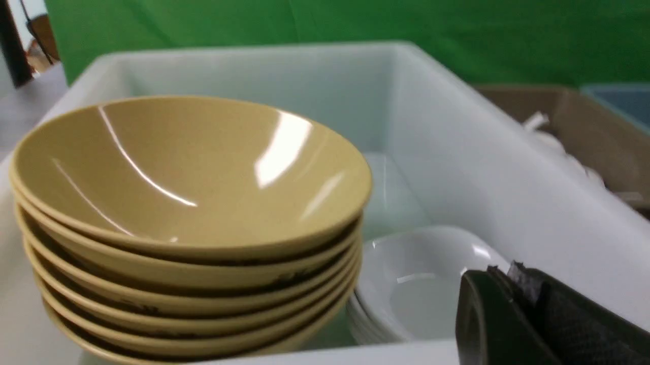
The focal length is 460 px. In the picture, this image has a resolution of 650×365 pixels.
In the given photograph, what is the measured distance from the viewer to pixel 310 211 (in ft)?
1.115

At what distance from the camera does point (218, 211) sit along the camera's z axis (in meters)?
0.364

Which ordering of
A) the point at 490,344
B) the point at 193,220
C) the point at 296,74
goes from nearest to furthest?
the point at 490,344, the point at 193,220, the point at 296,74

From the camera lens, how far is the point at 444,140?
48.4cm

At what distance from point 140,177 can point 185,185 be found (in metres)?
0.033

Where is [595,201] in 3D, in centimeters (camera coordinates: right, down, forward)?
(17.0, 0.8, 29.2)

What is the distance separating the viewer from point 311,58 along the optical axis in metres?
0.588

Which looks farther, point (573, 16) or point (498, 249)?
point (573, 16)

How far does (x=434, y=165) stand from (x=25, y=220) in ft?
1.276

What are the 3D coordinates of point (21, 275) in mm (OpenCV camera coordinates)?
(-184, 52, 276)

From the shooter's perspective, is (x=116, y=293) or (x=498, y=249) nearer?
(x=116, y=293)

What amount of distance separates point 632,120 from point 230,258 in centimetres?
54.3

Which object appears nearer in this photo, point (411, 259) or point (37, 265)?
point (37, 265)

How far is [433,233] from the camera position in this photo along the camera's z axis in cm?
39.5

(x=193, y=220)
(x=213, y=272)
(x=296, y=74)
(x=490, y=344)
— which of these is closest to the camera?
(x=490, y=344)

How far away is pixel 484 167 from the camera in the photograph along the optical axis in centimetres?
41.1

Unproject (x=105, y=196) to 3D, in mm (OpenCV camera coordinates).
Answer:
(-155, 6, 323)

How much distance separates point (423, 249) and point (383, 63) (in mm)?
309

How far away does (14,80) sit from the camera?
912 millimetres

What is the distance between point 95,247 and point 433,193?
0.380m

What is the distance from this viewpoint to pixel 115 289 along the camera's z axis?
0.711 feet

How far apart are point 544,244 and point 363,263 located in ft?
0.432

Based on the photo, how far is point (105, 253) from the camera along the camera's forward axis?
209 mm
